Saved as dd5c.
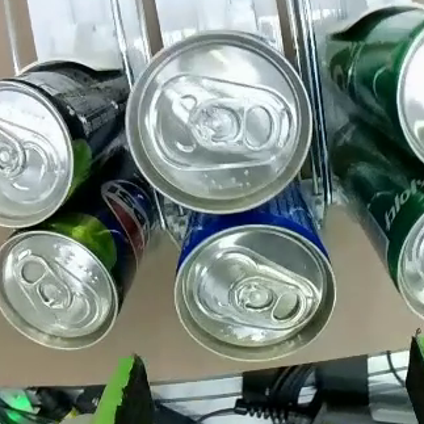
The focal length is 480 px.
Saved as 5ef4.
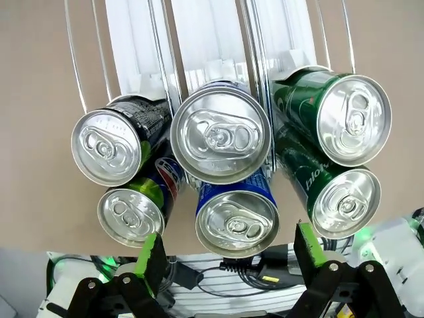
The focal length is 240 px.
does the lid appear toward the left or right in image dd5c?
Left
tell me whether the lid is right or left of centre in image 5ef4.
Left
